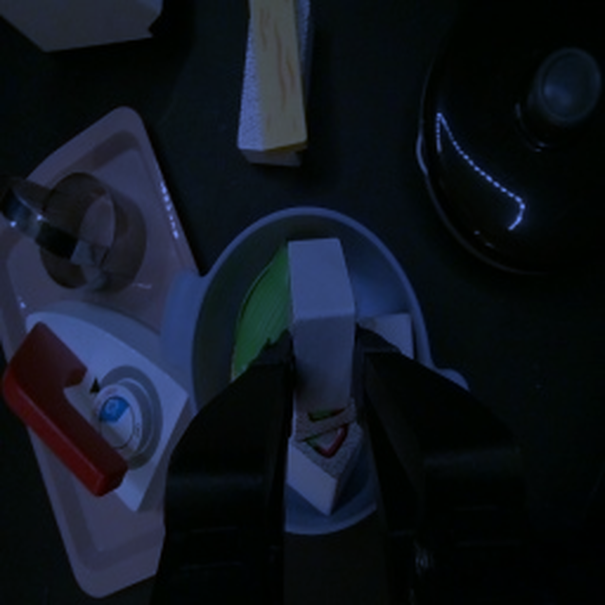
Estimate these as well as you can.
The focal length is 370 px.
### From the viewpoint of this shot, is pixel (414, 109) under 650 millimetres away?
yes

